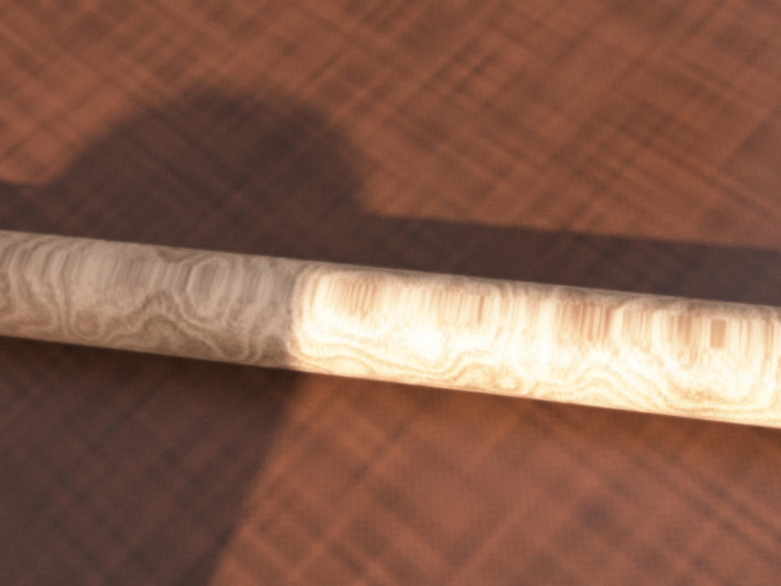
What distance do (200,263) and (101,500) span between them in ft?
0.190

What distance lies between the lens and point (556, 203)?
27.2 cm

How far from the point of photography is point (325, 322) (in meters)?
0.237

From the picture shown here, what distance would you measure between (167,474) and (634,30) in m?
0.167

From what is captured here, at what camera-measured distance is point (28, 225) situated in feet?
0.951

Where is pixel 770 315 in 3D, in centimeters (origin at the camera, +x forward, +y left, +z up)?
(22.4, -7.7, -0.5)

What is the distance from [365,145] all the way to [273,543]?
107mm

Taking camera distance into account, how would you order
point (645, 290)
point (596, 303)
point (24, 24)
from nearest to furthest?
point (596, 303) → point (645, 290) → point (24, 24)

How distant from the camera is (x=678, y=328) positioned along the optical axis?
22.3cm

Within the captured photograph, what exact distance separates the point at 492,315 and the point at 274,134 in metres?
0.095

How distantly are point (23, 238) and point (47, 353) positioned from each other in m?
0.030

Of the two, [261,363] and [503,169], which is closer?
[261,363]

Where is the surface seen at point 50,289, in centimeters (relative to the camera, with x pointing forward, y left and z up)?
(25.0, 7.7, 0.1)

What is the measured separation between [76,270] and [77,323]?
0.012 metres

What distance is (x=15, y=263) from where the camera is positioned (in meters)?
0.253

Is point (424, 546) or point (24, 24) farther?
point (24, 24)

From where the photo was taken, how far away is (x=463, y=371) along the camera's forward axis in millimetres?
233

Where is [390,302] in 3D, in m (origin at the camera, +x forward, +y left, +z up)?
(0.235, 0.000, -0.002)

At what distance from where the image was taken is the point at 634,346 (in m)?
0.224

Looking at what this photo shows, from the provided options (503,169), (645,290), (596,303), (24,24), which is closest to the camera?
(596,303)

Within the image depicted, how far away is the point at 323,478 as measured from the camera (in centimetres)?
24.4

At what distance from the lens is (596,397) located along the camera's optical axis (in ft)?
0.755
